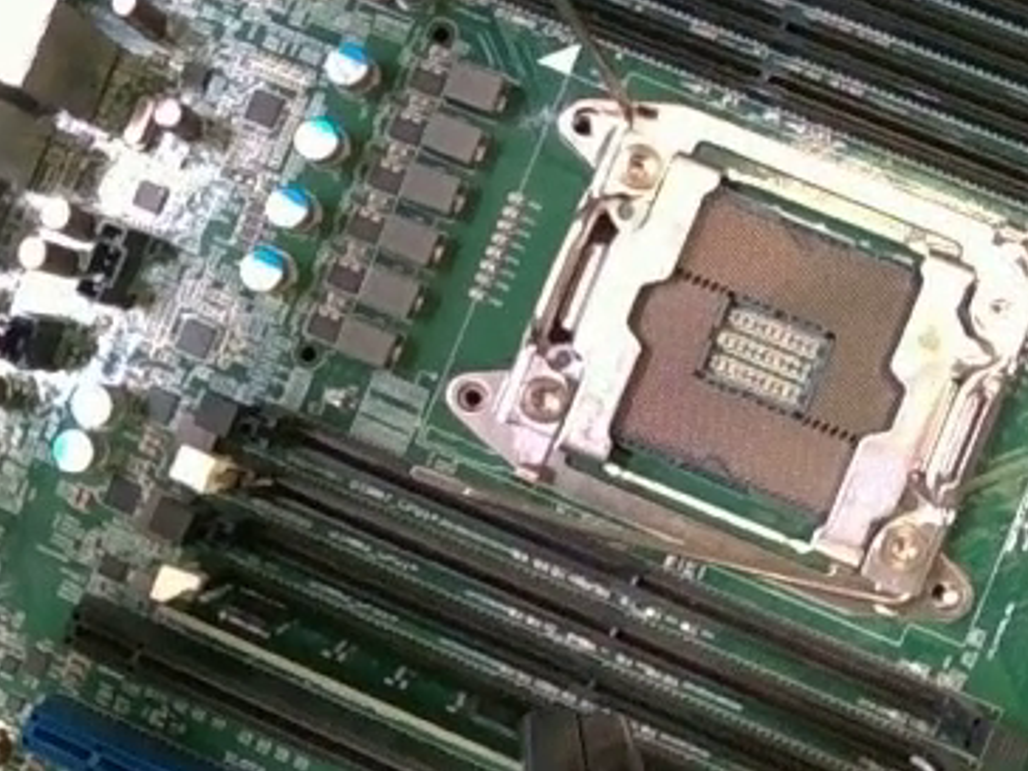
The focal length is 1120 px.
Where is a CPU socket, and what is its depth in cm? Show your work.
Position in the image: (783, 334)
Endpoints: (555, 271), (982, 444)
Span in the image = √((982 − 555)² + (444 − 271)²) = 461 px
True span ≈ 8.3 cm
Depth = focal length × true span / span in the image = 1120 × 8.3 / 461 = 20.2 cm
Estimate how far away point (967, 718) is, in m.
0.19
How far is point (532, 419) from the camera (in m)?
0.20
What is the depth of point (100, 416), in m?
0.21
